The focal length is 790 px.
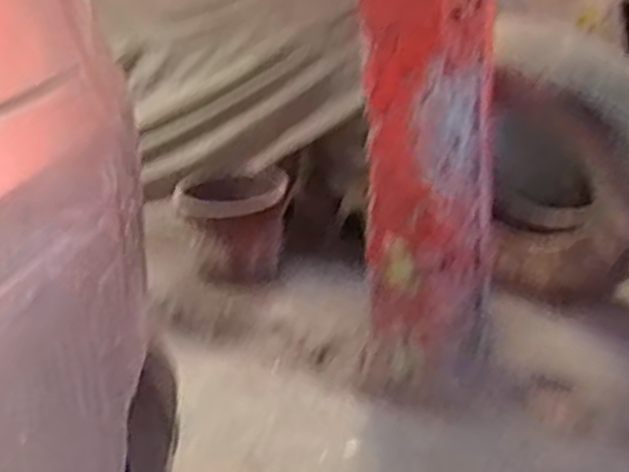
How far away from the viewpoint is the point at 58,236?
40.8cm

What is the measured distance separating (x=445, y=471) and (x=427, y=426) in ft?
0.322

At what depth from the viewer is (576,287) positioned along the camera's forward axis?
160.3cm

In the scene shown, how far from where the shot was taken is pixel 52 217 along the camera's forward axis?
404mm

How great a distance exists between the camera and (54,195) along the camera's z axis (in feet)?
1.336

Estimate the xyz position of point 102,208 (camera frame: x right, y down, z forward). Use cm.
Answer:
(-12.8, -1.7, 46.2)

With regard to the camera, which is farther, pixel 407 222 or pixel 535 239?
pixel 535 239

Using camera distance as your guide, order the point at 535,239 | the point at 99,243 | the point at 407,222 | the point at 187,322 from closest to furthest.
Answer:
the point at 99,243 < the point at 407,222 < the point at 535,239 < the point at 187,322

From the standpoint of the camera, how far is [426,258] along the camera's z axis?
1.412 m

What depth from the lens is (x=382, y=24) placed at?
1.194 meters

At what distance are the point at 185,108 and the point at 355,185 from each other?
1.856 feet

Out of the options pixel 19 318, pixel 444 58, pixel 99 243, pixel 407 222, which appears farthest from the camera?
pixel 407 222

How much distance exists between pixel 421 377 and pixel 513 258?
0.304m

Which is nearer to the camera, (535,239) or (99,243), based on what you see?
(99,243)

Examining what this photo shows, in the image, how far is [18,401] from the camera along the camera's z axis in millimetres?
383

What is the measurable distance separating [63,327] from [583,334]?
137.3cm

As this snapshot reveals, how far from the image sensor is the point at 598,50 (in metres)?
1.524

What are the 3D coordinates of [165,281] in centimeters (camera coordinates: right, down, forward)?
(-37.0, 11.2, 190.8)

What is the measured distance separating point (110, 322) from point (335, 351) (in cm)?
112.9

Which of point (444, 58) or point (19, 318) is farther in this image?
point (444, 58)

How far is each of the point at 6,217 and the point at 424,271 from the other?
3.620 ft

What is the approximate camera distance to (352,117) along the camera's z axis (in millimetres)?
1867

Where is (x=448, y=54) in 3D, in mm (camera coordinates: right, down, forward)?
(202, -281, 1224)
